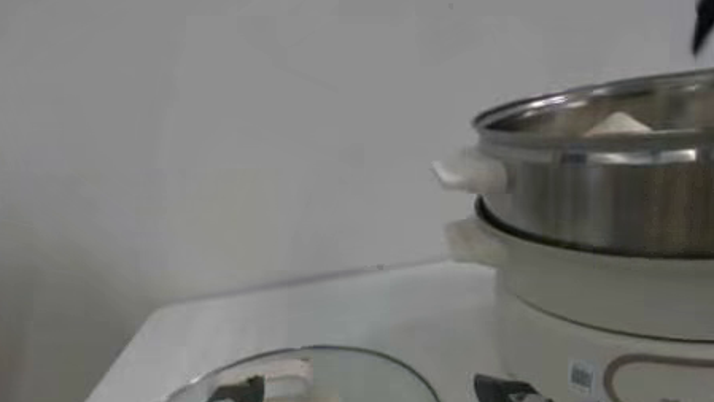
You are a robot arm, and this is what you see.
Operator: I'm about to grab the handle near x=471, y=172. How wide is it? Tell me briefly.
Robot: About 2 in.
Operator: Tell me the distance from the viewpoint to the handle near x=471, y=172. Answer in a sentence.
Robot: The depth is 15 in.
